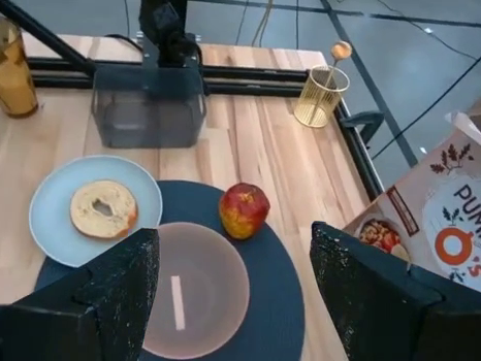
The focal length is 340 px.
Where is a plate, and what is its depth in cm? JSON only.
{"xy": [71, 248], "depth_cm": 48.2}
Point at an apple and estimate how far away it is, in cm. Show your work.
Location: (244, 200)
Endpoints: (224, 228), (262, 190)
Apparent size = √((262 - 224)² + (228 - 190)²) = 54 px
Actual size ≈ 8.1 cm
Distance from the camera = focal length × actual size / apparent size = 340 × 8.1 / 54 = 51.0 cm
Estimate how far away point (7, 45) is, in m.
0.539
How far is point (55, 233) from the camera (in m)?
0.489
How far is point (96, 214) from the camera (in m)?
0.504
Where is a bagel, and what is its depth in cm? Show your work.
Location: (103, 204)
Endpoints: (70, 209), (137, 209)
Apparent size = 137 - 70 = 67 px
Actual size ≈ 9.9 cm
Distance from the camera = focal length × actual size / apparent size = 340 × 9.9 / 67 = 50.2 cm
